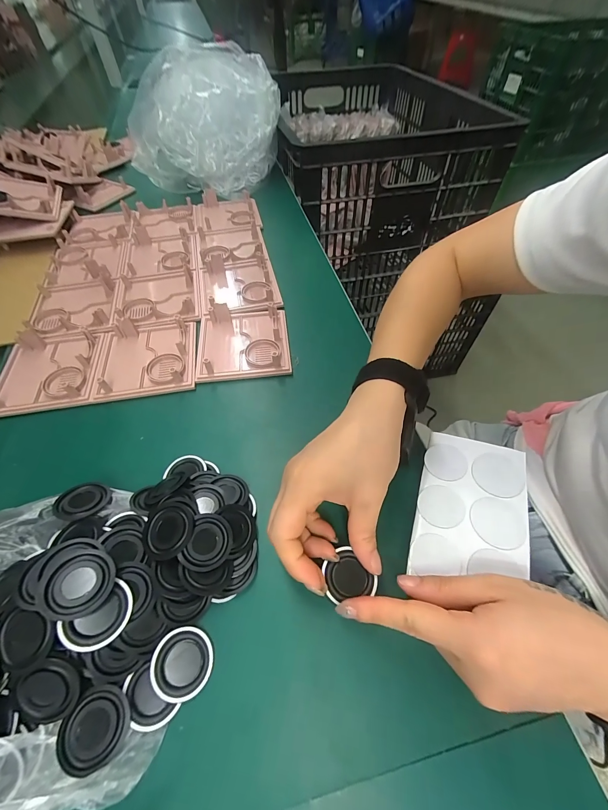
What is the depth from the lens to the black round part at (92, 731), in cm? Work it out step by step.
Edge pixels: (124, 696), (62, 770)
Physical size across the view ≈ 5.8 cm
Size in the image = √((124 − 62)² + (770 − 696)²) = 97 px
Focal length ≈ 320 px
Depth = focal length × physical size / size in the image = 320 × 5.8 / 97 = 19.1 cm
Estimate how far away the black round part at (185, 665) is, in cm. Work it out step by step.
Edge pixels: (182, 626), (182, 703)
Physical size across the view ≈ 5.2 cm
Size in the image = 703 − 626 = 77 px
Depth = focal length × physical size / size in the image = 320 × 5.2 / 77 = 21.6 cm
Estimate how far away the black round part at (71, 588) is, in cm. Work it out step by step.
Edge pixels: (38, 583), (114, 583)
Physical size across the view ≈ 4.8 cm
Size in the image = 114 − 38 = 76 px
Depth = focal length × physical size / size in the image = 320 × 4.8 / 76 = 20.2 cm
